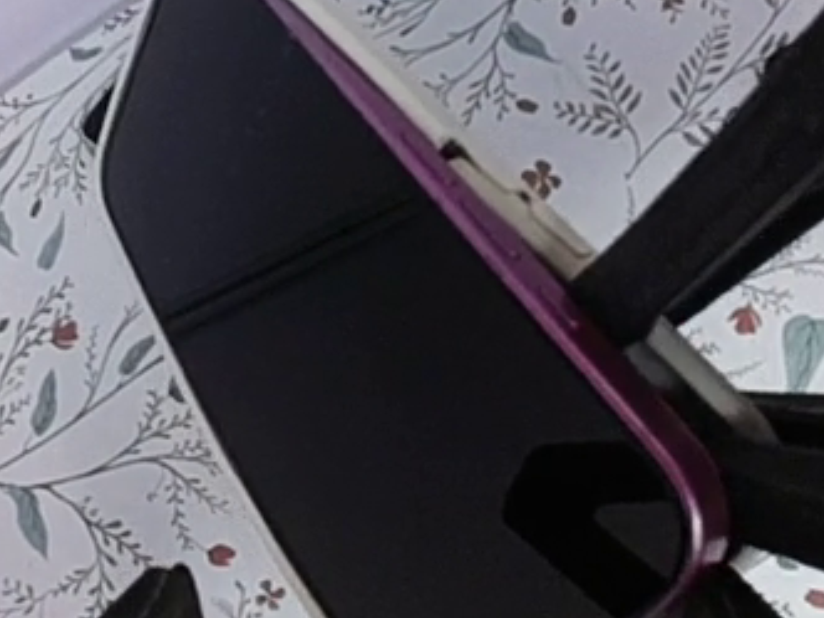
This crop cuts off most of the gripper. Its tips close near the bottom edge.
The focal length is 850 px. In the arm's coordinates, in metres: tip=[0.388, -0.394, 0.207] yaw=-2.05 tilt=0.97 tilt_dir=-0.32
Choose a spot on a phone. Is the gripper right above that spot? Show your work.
Phone: at (400, 380)
Going straight down, the gripper lands at: (466, 613)
Error right in the image ≈ -0.009 m
Error up in the image ≈ 0.034 m
Image right, in the arm's axes = (cos(yaw), sin(yaw)) = (cos(-2.05), sin(-2.05)) = (-0.461, -0.887)
Image up, in the arm's axes = (-sin(yaw), cos(yaw)) = (0.887, -0.461)
Move = error right * image right + error up * image up = -0.009 * (-0.461, -0.887) + 0.034 * (0.887, -0.461) = (0.034, -0.008) m
New position = tip + move = (0.388, -0.394) + (0.034, -0.008) = (0.422, -0.402) m
Distance to move = sqrt(0.034^2 + (-0.008)^2) = 0.035 m
Lined up (within 0.02 m)? 0.035 >= 0.02, so no
